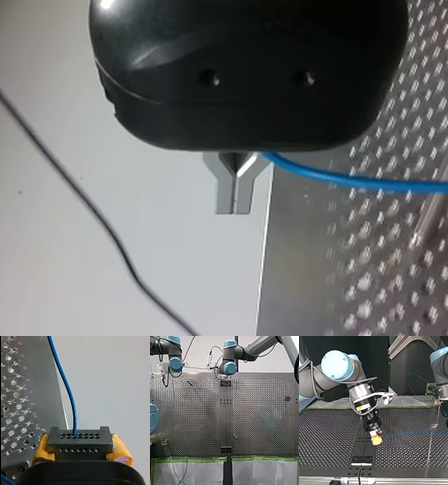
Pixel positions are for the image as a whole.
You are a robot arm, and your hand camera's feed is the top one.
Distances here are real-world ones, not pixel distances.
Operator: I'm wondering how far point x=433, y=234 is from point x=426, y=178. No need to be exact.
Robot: 5 centimetres.
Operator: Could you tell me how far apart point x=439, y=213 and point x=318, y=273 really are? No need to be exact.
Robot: 9 centimetres.
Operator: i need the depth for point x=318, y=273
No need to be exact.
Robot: 32 centimetres.
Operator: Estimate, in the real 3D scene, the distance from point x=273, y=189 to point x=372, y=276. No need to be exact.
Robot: 10 centimetres.
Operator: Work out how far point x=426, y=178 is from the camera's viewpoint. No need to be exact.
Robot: 34 centimetres.
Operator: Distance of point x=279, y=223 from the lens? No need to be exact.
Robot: 34 centimetres.
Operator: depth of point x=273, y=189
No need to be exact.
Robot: 36 centimetres.
